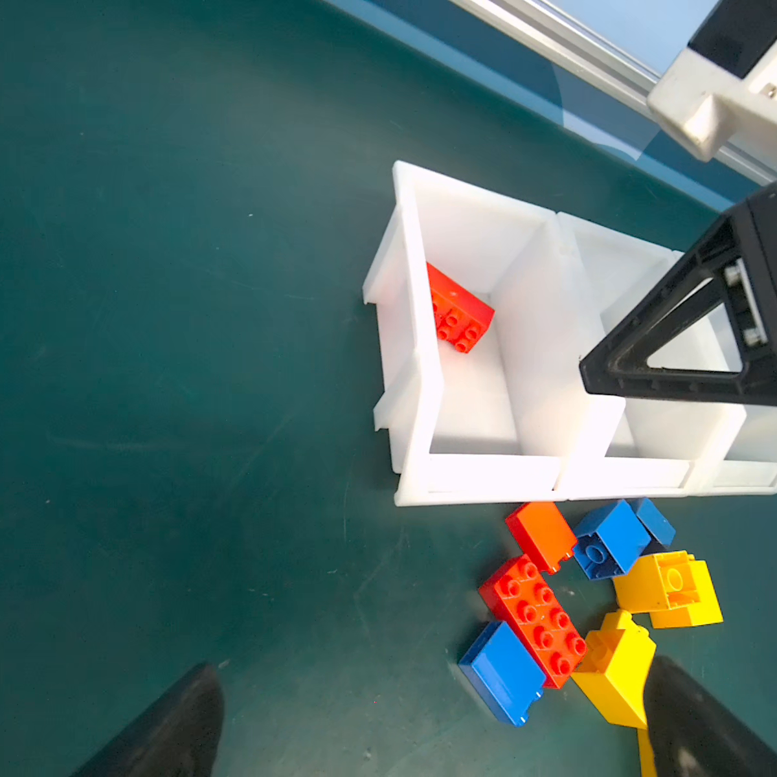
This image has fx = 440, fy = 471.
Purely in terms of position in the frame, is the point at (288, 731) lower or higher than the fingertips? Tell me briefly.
The point at (288, 731) is lower in the frame.

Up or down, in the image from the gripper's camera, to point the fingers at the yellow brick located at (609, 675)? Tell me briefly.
I'd say down.

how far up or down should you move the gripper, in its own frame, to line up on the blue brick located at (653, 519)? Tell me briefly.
It's 0.102 m down.

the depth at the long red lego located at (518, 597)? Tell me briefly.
Somewhere near 0.249 m.

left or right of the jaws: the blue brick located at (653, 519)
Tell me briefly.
Looks like right.

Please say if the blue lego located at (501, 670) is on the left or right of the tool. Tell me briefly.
I'm going with right.

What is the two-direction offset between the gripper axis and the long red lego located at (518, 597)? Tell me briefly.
Move 0.052 m to the right and 0.109 m down.

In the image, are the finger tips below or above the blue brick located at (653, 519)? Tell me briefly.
The finger tips appear below the blue brick located at (653, 519) in the image.

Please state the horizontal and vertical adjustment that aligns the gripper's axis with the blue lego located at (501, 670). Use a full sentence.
It's 0.039 m to the right and 0.127 m down in the gripper's frame.

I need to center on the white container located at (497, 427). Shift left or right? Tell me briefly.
Looks like right.

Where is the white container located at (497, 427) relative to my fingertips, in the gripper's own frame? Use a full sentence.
Move the gripper 0.050 m to the right, 0.055 m down and 0.209 m forward.

